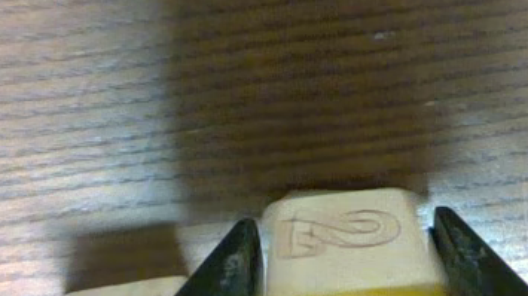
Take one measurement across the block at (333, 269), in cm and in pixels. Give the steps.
Actual size ≈ 2.9 cm
Edges: (266, 269), (442, 269)
Apparent size = 442 - 266 = 176 px
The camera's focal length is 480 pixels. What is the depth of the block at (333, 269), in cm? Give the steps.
Depth = focal length · actual size / apparent size = 480 · 2.9 / 176 = 7.9 cm
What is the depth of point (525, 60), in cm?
10.1
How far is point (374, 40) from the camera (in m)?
0.10
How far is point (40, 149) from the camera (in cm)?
10.3
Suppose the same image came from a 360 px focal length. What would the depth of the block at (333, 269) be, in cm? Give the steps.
Depth = focal length · actual size / apparent size = 360 · 2.9 / 176 = 5.9 cm
